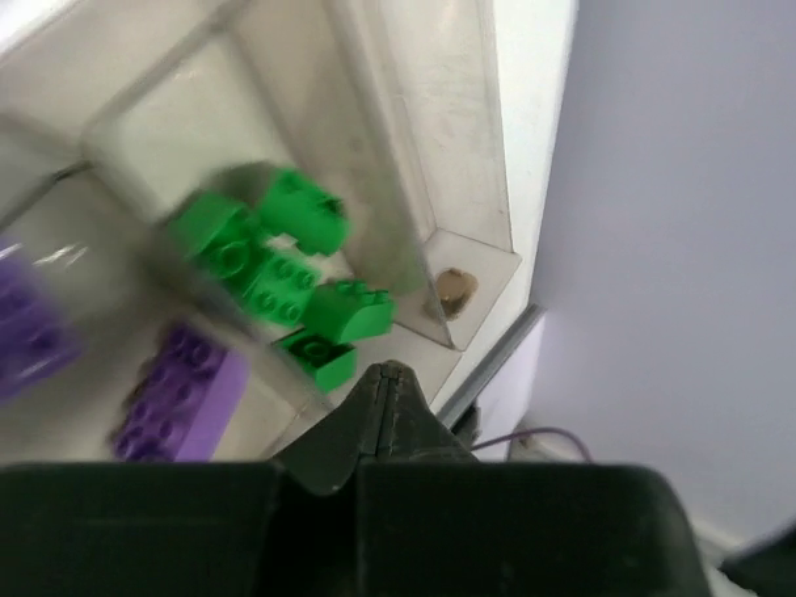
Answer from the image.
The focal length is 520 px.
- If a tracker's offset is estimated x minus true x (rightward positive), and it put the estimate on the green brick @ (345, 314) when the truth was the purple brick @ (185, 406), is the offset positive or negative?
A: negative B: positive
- B: positive
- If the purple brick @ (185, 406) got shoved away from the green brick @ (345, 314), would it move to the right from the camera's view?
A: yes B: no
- B: no
